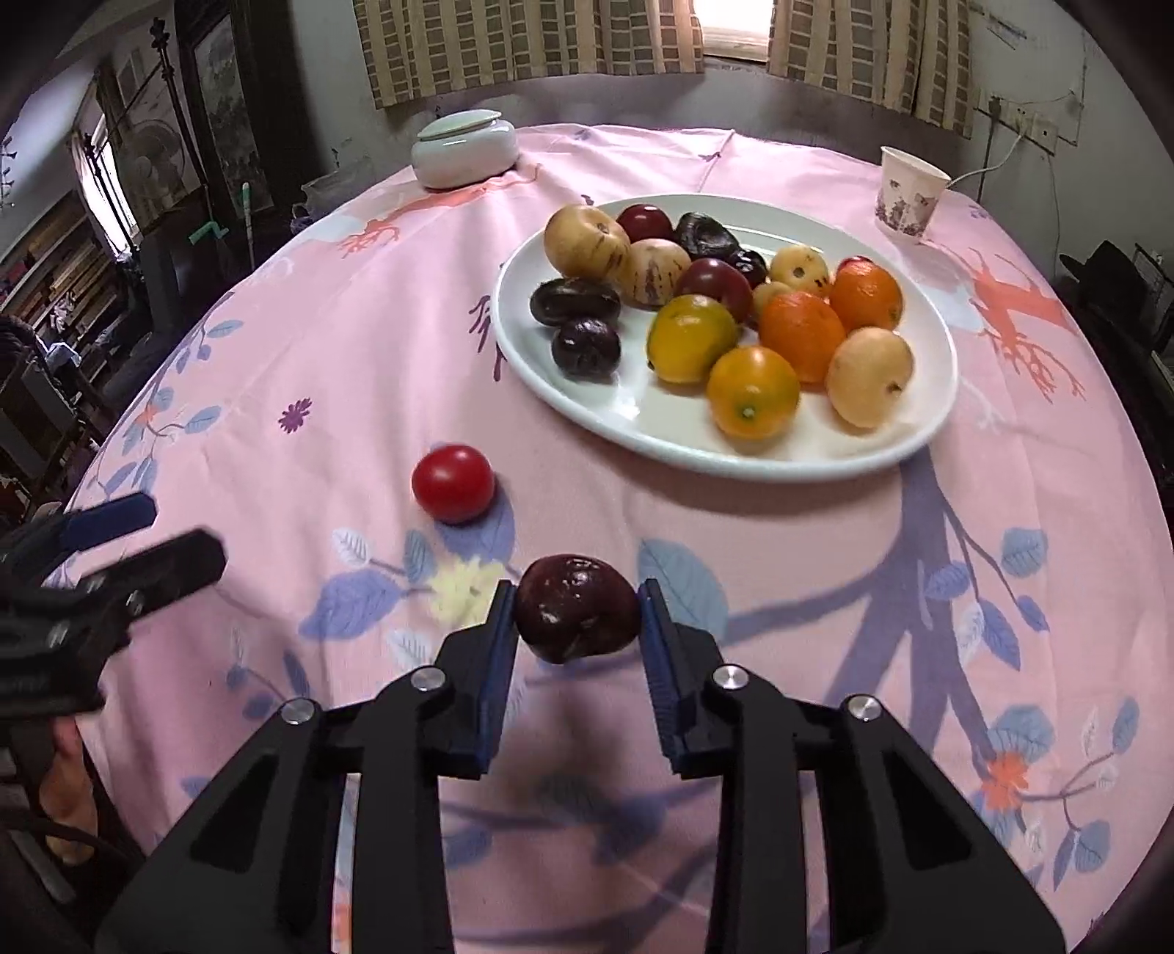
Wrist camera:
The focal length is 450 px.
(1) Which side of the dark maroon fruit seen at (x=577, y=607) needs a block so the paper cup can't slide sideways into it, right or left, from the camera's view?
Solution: right
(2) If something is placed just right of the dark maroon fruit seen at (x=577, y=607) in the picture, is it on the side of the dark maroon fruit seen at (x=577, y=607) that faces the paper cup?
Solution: yes
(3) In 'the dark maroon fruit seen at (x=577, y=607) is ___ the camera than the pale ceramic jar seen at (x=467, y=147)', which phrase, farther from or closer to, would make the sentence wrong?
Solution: farther from
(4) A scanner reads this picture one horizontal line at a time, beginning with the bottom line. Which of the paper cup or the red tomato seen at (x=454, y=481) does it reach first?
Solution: the red tomato
